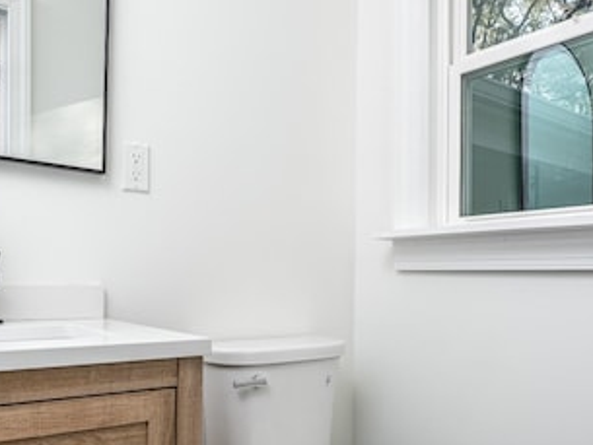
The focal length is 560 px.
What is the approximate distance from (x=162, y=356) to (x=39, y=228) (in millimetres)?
525

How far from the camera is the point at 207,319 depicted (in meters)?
1.46

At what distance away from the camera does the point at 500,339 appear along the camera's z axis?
1.46m

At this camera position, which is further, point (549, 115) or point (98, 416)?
point (549, 115)

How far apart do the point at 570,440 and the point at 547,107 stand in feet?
2.66

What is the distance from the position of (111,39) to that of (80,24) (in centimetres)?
8

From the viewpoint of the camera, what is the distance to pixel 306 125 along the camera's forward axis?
69.5 inches

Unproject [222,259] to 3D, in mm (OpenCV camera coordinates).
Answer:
(-207, 105, 1519)

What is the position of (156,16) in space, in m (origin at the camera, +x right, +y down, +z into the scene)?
(-0.36, -0.51, 1.46)

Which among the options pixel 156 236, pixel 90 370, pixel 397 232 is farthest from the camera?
pixel 397 232

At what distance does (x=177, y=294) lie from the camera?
1.42 meters

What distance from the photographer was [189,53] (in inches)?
59.6

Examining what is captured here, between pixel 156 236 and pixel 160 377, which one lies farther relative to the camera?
pixel 156 236

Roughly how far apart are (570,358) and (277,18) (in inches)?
47.0

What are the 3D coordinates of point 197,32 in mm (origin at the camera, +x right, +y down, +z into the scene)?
(-269, -494, 1532)

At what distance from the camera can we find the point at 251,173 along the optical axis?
1.61 meters

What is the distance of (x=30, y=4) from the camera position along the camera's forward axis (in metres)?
1.26

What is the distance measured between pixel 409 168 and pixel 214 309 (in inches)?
27.5

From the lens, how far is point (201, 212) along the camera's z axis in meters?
1.49

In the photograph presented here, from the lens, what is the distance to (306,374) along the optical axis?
140 cm

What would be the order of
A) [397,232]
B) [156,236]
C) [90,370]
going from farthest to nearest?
[397,232], [156,236], [90,370]

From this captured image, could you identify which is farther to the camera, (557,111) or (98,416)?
(557,111)

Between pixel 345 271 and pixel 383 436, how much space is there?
1.73 ft
